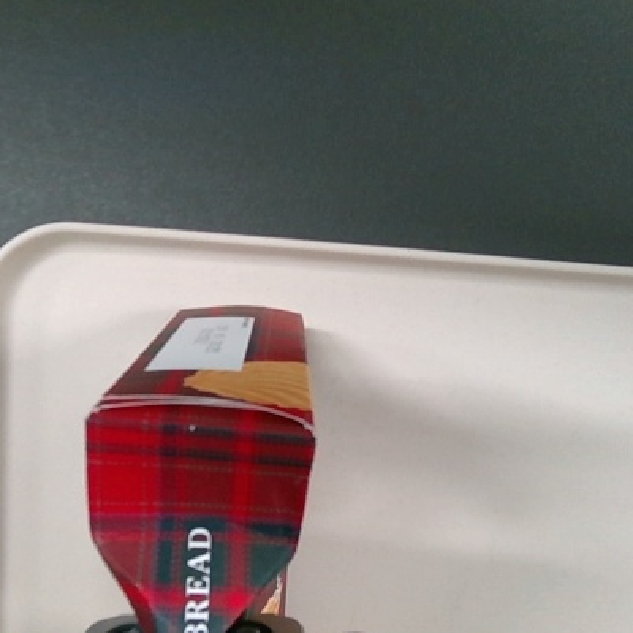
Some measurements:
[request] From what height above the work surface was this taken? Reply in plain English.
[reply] It's 9.1 in up.
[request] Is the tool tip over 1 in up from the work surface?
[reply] Yes.
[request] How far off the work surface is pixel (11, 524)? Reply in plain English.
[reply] It's 0.0 in up.
